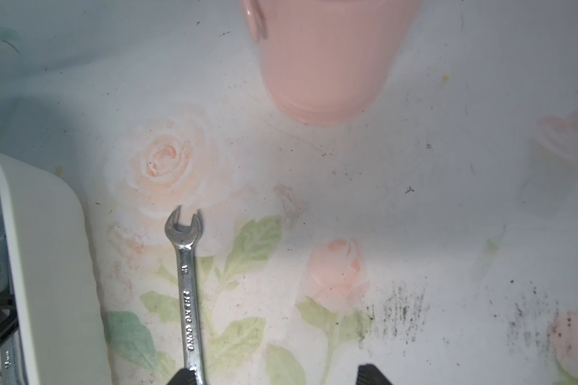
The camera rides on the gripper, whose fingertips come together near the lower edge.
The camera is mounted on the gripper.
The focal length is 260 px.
Question: State whether the wrench at (184,240) appears left or right of the gripper.
[A] right
[B] left
Answer: B

Question: What's the approach-axis offset to the wrench at (184,240) from the fingertips?
[A] 19.9 centimeters
[B] 5.3 centimeters
[C] 10.2 centimeters
Answer: C

